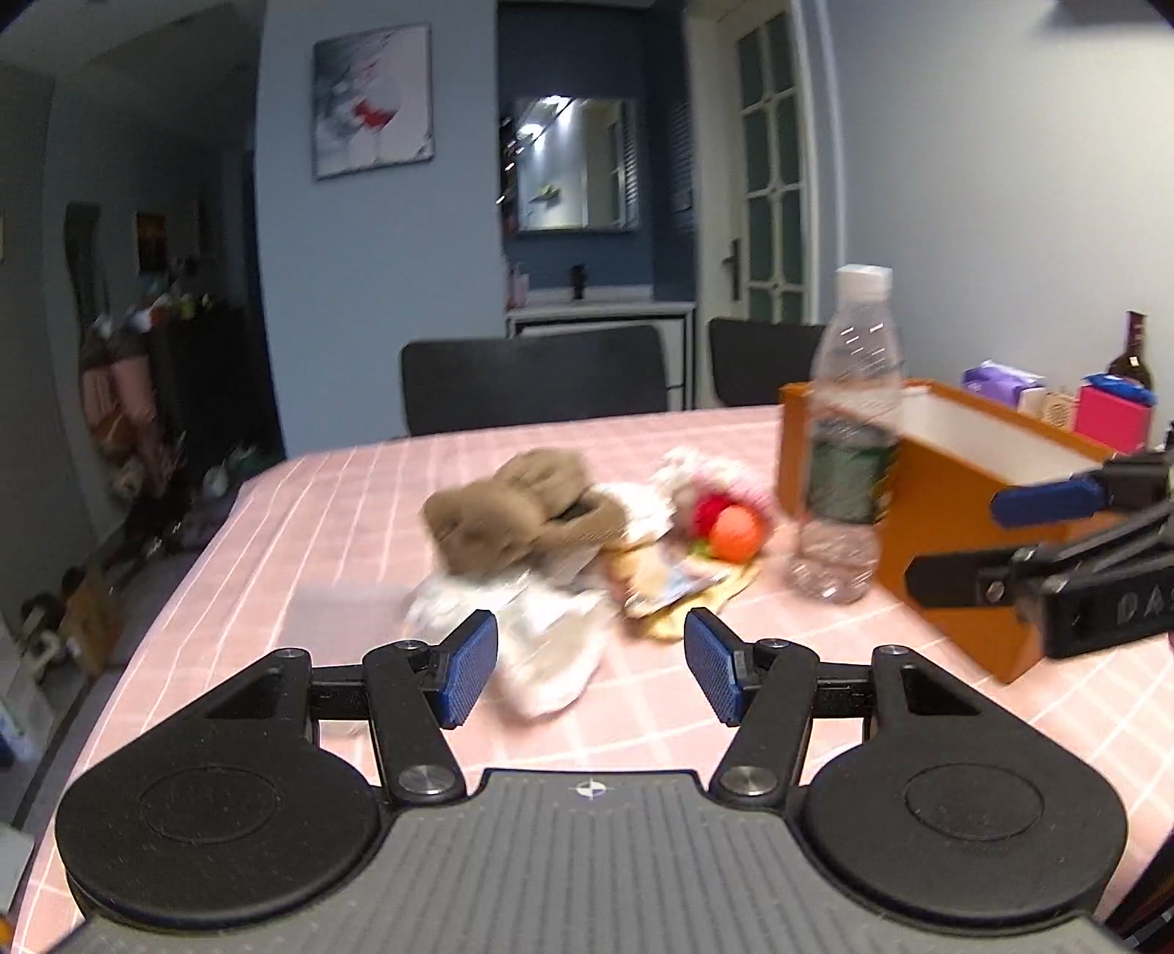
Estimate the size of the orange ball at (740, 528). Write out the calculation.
Physical size ~ 4.2 cm
Opposite edges: (725, 561), (750, 510)
Size in pixels = sqrt((750 - 725)**2 + (561 - 510)**2) = 57 px
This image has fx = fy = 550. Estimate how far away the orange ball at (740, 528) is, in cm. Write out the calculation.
Depth = focal length * physical size / size in pixels = 550 * 4.2 / 57 = 40.5 cm
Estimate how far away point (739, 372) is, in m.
0.927
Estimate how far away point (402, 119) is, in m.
1.569
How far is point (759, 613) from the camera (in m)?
0.351
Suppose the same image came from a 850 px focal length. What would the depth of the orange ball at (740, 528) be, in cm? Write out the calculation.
Depth = focal length * physical size / size in pixels = 850 * 4.2 / 57 = 62.6 cm
